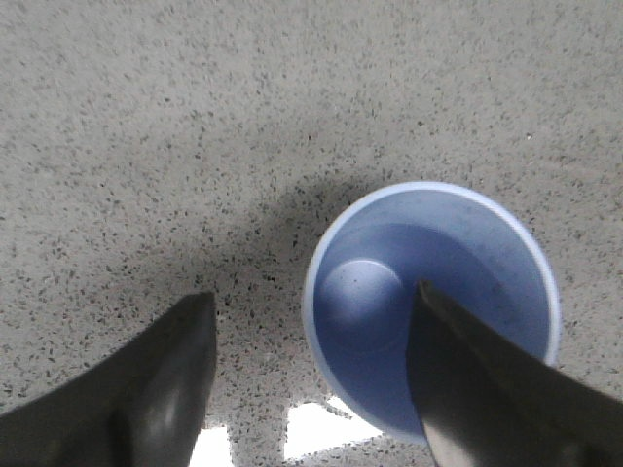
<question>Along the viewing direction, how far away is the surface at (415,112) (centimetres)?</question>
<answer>27.3 cm.</answer>
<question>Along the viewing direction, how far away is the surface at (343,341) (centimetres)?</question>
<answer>24.1 cm.</answer>
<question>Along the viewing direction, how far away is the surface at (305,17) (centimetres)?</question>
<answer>28.0 cm.</answer>
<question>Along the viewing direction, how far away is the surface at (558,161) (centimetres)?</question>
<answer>27.5 cm.</answer>
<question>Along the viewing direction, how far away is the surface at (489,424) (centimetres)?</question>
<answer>7.7 cm.</answer>
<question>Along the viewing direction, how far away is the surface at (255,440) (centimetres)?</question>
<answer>22.9 cm.</answer>
